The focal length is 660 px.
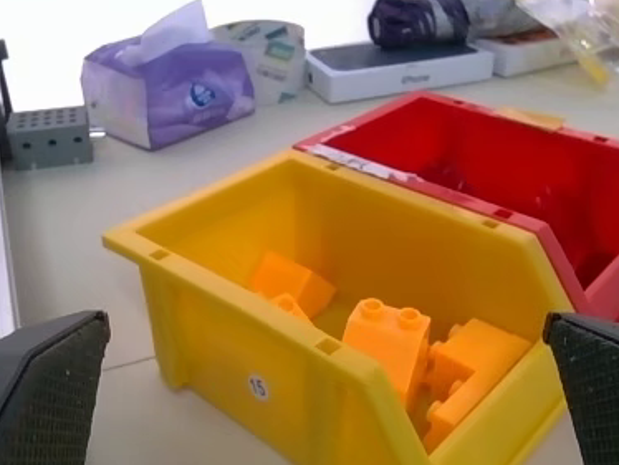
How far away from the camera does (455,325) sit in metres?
0.283

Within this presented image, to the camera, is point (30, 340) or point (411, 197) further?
point (411, 197)

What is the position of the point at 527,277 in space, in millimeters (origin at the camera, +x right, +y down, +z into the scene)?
(87, 18, 268)

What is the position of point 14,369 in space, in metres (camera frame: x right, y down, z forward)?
(-0.034, 0.016, 0.071)

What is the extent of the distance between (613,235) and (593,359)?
11.61 inches

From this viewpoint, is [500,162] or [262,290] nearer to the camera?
[262,290]

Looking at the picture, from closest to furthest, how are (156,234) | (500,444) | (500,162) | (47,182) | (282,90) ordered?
1. (500,444)
2. (156,234)
3. (500,162)
4. (47,182)
5. (282,90)

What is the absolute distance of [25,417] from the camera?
0.068m

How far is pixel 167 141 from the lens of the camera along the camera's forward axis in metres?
0.540

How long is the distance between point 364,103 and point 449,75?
0.326ft

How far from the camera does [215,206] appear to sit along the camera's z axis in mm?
314

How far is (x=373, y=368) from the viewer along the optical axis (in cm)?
19.6

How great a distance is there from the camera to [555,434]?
0.276 m

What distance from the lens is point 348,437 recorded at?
220 millimetres

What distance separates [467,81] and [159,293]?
1.661 ft

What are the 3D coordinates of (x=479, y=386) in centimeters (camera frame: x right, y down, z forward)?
(6.4, 5.9, 25.0)

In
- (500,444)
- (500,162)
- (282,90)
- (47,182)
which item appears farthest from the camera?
(282,90)

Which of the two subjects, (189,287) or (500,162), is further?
(500,162)

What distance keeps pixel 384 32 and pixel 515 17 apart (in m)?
0.135

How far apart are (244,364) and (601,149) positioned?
22.8 cm

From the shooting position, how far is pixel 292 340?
0.208 m

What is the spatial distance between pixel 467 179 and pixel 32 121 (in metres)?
0.336

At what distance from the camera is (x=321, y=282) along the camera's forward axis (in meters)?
0.333
